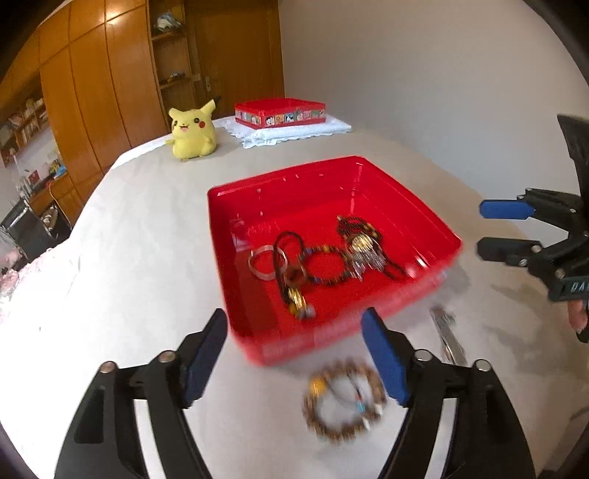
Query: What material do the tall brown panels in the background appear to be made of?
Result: Wood
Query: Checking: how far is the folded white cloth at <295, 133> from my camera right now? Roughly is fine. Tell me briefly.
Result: Looks like 58 centimeters.
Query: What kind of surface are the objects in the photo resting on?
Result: The objects are resting on a broad, pale surface.
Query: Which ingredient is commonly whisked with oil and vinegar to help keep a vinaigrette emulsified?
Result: Mustard
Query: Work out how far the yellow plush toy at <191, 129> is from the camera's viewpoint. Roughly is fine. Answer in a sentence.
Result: Its depth is about 47 centimeters.
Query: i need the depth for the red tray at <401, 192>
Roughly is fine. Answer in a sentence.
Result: It's about 28 centimeters away.
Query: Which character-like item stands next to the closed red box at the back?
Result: A yellow toy with pointed ears
